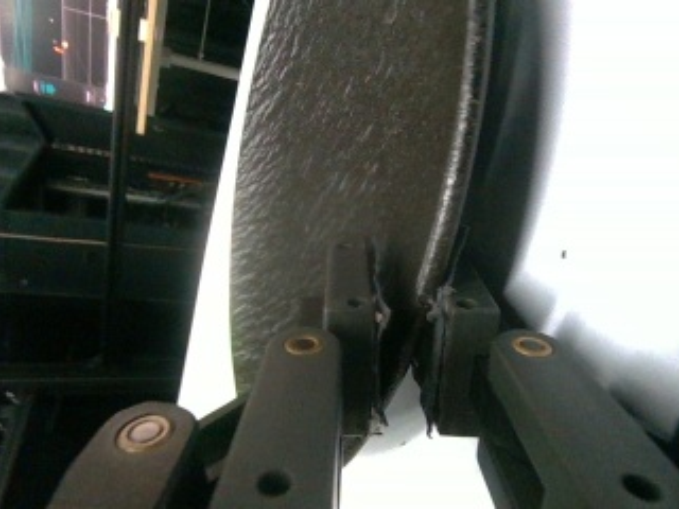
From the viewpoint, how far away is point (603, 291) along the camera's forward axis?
0.247 ft

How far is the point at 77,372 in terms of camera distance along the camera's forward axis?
1455 mm

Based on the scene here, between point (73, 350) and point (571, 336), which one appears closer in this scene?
point (571, 336)

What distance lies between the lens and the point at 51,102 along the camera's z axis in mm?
1545

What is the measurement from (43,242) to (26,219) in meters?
0.084

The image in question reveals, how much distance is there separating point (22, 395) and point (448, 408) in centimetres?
168.4

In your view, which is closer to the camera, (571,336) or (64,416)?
(571,336)

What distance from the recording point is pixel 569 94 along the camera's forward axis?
0.282 ft

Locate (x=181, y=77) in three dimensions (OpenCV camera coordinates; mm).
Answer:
(-565, -634, 1650)

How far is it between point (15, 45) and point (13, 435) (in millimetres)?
1151

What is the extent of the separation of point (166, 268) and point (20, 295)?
440 millimetres

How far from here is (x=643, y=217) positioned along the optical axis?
70 millimetres

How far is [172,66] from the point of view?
1571 mm

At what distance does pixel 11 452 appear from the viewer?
127.1cm

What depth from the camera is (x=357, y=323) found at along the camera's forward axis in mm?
79

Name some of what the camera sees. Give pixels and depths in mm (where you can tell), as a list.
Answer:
- lit screen (56,47): 1414 mm
- plate (353,160)

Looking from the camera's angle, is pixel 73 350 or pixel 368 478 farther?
pixel 73 350

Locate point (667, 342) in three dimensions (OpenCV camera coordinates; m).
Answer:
(0.047, 0.013, 0.065)
